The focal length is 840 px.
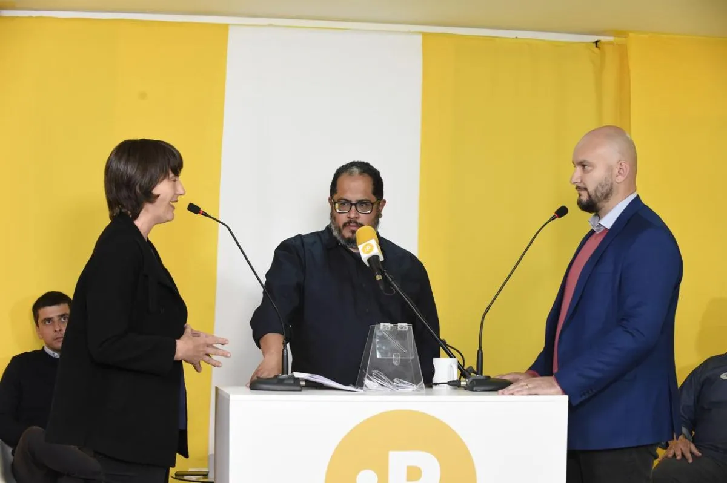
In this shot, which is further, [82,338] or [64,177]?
[64,177]

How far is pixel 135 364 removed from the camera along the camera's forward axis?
226cm

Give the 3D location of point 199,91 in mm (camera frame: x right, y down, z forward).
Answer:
(-860, -787, 4434)

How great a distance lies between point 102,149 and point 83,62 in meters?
0.47

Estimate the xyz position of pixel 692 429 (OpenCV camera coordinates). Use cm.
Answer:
(162, 93, 416)

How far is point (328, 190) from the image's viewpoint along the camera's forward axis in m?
4.41

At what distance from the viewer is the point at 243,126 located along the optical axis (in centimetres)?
443

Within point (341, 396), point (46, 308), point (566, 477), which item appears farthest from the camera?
point (46, 308)

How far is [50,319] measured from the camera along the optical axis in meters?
4.12

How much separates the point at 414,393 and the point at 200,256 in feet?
7.54

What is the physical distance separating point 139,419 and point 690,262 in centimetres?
323

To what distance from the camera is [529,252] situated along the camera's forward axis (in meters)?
4.48

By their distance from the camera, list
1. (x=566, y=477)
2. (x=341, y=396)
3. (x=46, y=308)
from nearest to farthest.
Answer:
(x=341, y=396) < (x=566, y=477) < (x=46, y=308)

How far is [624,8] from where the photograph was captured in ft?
14.1

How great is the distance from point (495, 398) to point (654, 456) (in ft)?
2.33

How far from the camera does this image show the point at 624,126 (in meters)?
4.59

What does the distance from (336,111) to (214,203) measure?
0.81 m

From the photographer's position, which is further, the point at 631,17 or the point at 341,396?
the point at 631,17

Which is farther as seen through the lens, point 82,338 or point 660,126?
point 660,126

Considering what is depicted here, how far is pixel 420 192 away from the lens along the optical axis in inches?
176

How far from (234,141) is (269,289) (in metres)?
1.51

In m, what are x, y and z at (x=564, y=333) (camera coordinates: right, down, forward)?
(0.64, 0.29, 2.69)

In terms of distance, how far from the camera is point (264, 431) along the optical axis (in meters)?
2.12
